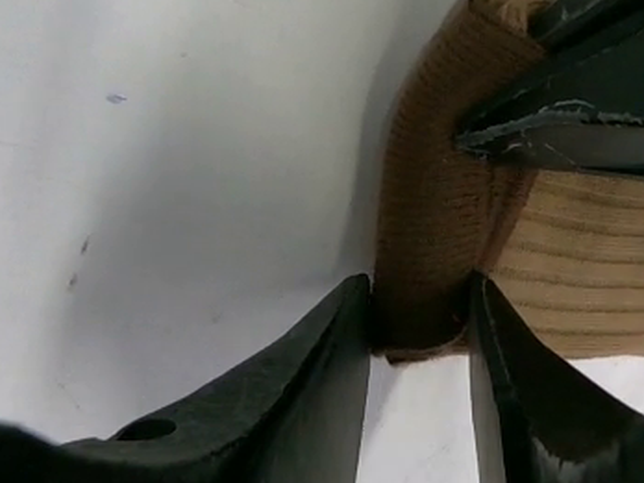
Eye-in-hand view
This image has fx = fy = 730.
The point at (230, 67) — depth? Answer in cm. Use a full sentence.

Relative to the camera, the point at (230, 67) sits at a depth of 13.1 centimeters.

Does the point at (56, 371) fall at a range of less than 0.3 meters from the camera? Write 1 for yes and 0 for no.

1

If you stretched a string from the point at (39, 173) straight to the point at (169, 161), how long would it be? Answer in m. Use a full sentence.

Going straight from the point at (39, 173) to the point at (169, 161) covers 0.021 meters.

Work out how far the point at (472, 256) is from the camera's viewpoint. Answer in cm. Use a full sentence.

In this image, the depth of the point at (472, 256) is roughly 14.5 centimeters.

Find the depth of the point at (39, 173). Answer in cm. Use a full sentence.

Seen from the camera, the point at (39, 173) lies at a depth of 13.5 centimeters.

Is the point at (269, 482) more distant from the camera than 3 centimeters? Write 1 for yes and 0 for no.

1

